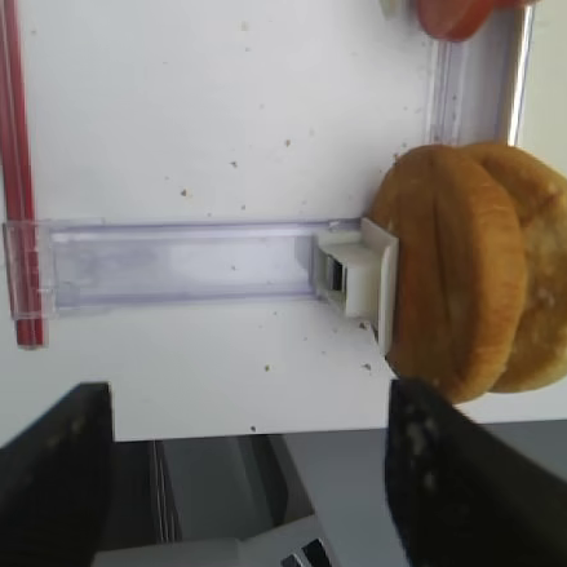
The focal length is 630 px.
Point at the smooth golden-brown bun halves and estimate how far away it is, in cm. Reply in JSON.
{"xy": [491, 286], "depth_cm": 17.9}
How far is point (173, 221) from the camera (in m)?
0.253
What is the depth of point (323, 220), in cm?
26.1
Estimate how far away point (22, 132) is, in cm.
23.5
